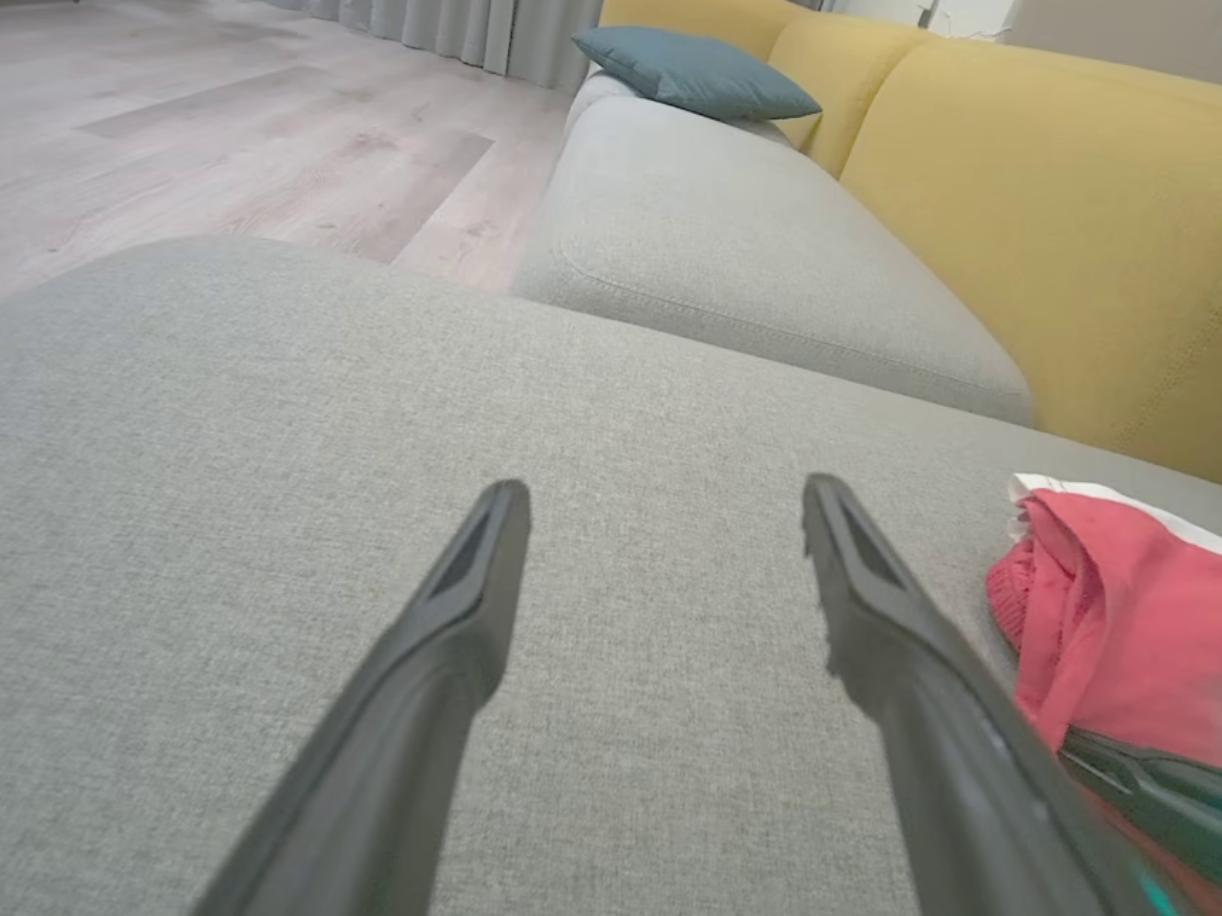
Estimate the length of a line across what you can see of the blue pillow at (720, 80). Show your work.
Real size ≈ 65.8 cm
Edges: (576, 35), (820, 112)
Size in the image = √((820 - 576)² + (112 - 35)²) = 256 px
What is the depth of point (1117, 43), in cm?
127.6
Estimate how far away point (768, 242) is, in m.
0.768
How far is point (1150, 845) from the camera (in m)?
0.212
